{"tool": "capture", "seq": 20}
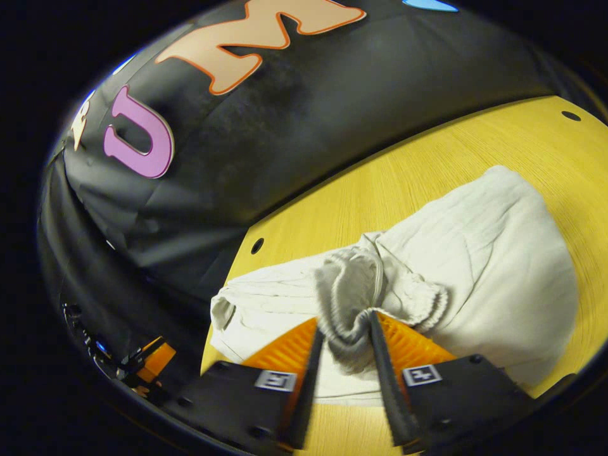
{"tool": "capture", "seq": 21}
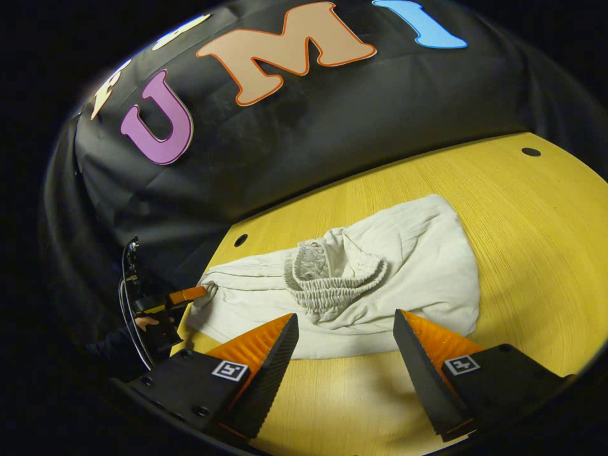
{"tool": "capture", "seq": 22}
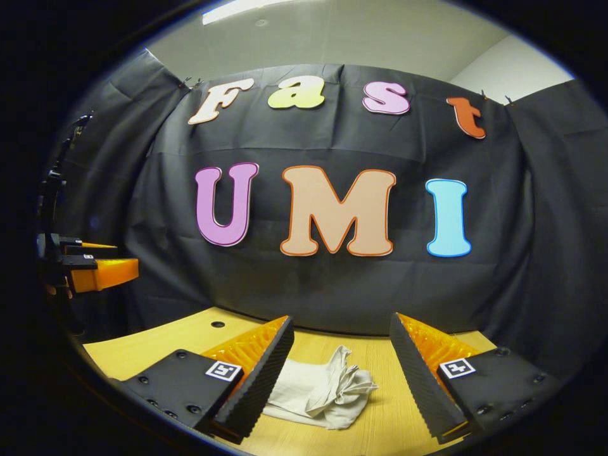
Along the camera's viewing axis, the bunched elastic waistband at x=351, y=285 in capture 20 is 148 mm out.
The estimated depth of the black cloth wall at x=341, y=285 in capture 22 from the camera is 555 mm.
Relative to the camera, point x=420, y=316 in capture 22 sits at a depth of 500 mm.
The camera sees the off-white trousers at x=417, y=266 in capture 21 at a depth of 197 mm.
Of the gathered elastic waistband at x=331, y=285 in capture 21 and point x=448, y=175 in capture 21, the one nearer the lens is the gathered elastic waistband at x=331, y=285 in capture 21.
